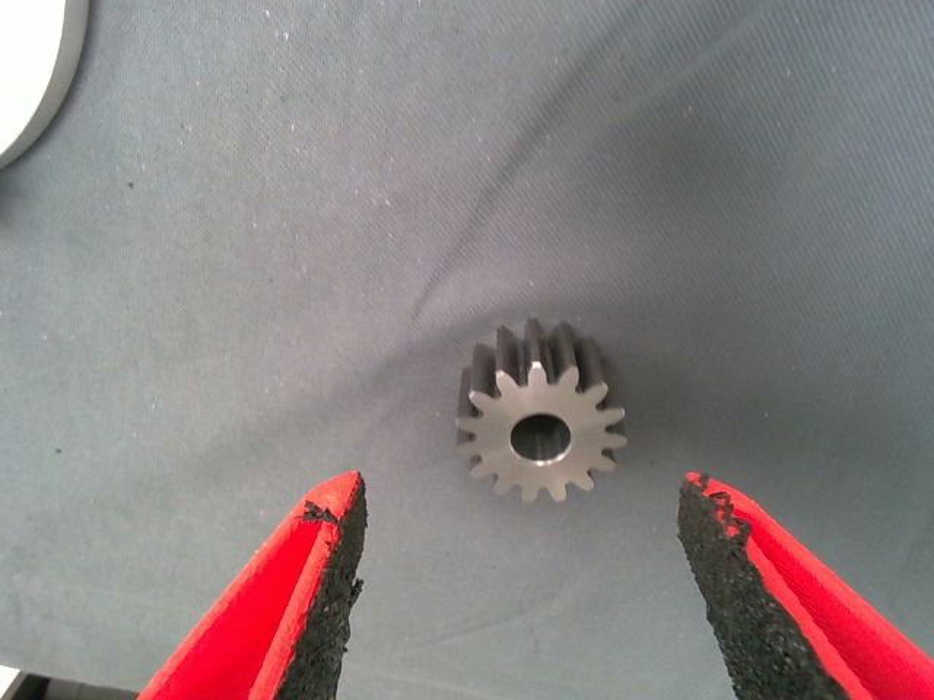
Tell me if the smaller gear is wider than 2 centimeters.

Yes

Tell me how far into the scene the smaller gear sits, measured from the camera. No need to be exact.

15 centimeters

